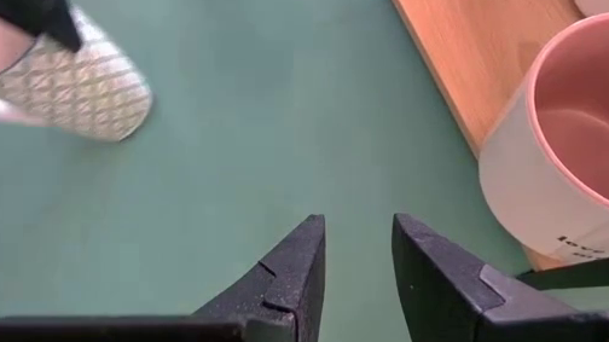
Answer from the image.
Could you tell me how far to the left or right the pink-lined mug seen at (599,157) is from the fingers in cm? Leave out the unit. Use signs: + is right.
+14.5
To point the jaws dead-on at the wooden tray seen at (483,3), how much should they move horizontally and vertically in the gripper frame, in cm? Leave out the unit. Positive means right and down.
+10.5, -7.0
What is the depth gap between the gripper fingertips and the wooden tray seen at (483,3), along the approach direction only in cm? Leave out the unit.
22.6
